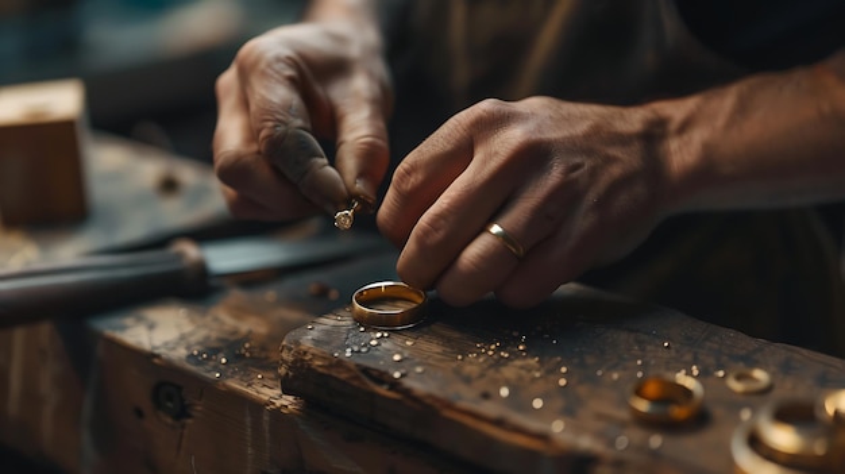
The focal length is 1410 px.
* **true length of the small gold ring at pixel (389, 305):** 2.2 cm.
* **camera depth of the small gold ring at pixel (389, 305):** 43.5 cm.
